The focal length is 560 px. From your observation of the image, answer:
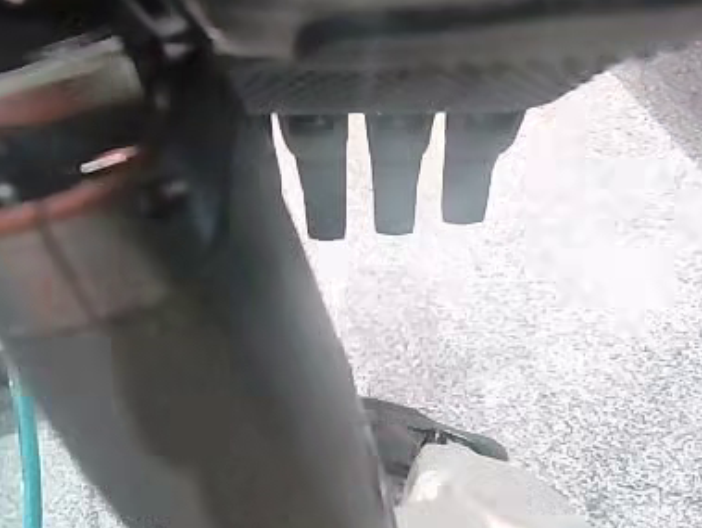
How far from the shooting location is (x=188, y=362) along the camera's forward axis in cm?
6.1

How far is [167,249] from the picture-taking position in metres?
0.054

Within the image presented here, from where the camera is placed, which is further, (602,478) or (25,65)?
(602,478)

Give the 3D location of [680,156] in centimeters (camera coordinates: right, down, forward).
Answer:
(37.2, -12.2, 63.2)

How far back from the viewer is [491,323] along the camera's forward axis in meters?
0.599

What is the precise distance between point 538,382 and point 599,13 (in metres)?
0.572

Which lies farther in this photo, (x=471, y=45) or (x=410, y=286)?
(x=410, y=286)

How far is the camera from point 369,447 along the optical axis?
9.0cm

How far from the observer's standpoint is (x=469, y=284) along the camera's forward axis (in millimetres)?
611

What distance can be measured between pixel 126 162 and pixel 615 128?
2.297ft

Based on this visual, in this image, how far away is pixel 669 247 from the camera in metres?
0.604

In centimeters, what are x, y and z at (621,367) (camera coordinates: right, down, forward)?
(27.9, 10.7, 57.7)

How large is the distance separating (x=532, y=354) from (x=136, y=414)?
1.879 feet

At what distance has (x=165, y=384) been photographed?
61 millimetres

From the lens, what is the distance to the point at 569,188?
63.3 centimetres

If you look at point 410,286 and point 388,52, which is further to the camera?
point 410,286

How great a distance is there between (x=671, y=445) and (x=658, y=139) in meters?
0.336
